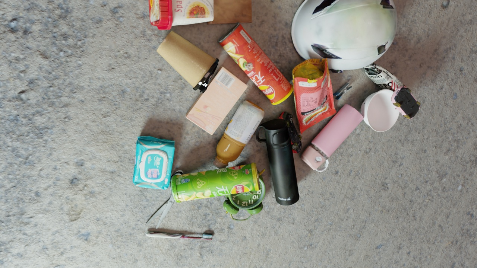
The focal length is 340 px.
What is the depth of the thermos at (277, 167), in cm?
92.0
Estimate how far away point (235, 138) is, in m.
0.85
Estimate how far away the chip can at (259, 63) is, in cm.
84.3
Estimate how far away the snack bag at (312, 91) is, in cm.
88.6
